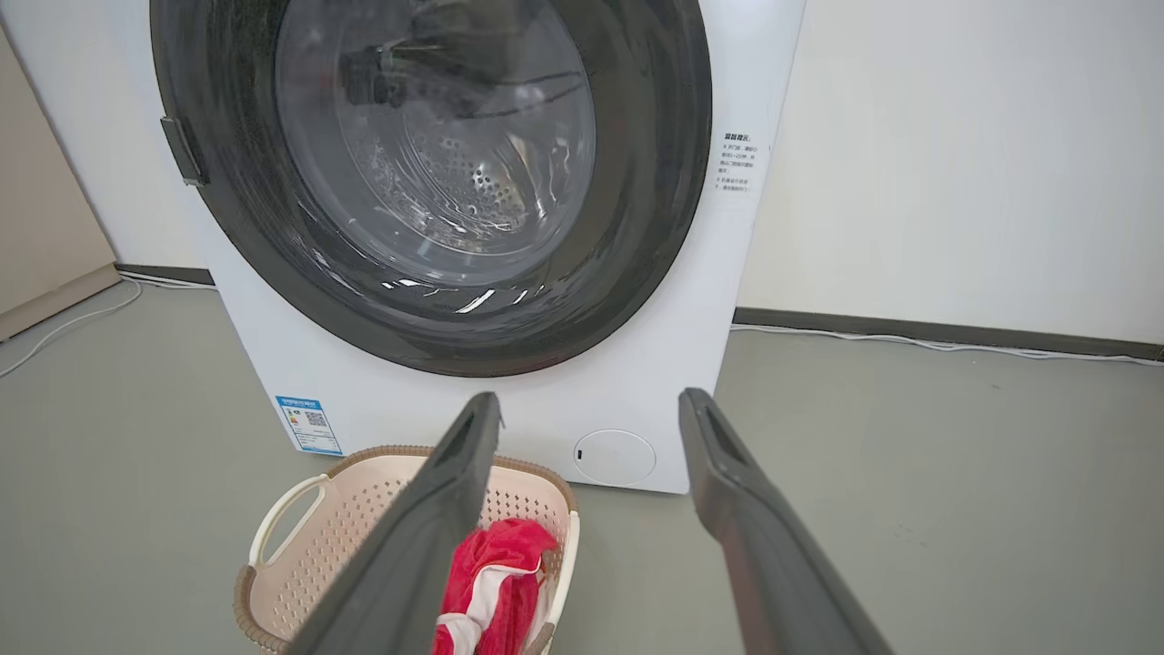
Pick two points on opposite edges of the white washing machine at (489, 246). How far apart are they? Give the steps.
Real span ≈ 61.2 cm
Opposite edges: (202, 246), (747, 246)
Apparent span = 747 − 202 = 545 px
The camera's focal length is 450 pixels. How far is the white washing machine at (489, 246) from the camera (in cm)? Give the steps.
Depth = focal length × real span / apparent span = 450 × 61.2 / 545 = 50.5 cm
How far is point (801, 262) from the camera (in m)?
1.059
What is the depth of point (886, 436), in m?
0.793
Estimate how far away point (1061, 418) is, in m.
0.833
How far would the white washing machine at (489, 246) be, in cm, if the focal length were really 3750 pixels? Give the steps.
Depth = focal length × real span / apparent span = 3750 × 61.2 / 545 = 421.1 cm
